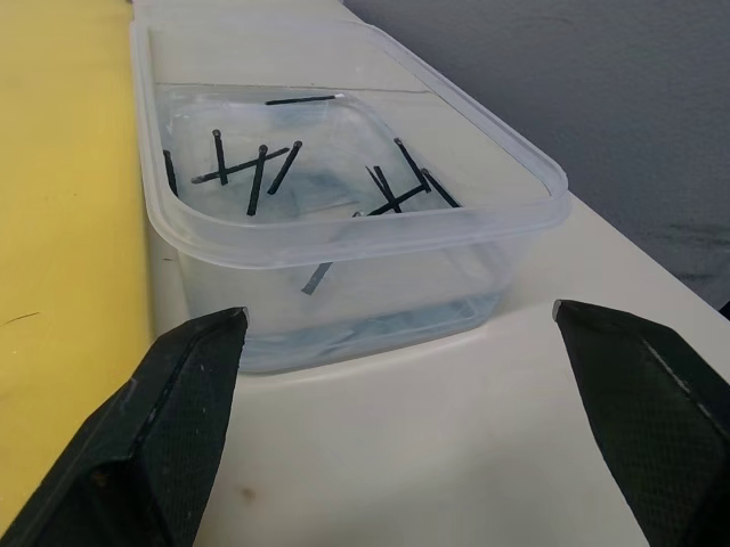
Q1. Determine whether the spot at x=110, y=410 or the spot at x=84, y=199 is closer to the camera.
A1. spot at x=110, y=410

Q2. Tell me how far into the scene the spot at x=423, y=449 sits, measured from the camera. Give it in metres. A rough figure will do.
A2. 0.15

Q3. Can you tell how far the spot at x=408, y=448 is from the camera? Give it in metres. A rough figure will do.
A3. 0.15

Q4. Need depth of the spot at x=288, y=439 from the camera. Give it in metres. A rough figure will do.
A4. 0.14

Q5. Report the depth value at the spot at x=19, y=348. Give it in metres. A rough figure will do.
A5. 0.14

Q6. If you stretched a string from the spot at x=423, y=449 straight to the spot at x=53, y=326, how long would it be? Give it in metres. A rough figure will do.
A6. 0.13

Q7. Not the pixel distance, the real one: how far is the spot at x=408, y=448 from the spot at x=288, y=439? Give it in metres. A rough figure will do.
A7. 0.04

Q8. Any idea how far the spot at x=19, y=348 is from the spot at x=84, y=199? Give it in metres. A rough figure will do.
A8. 0.08

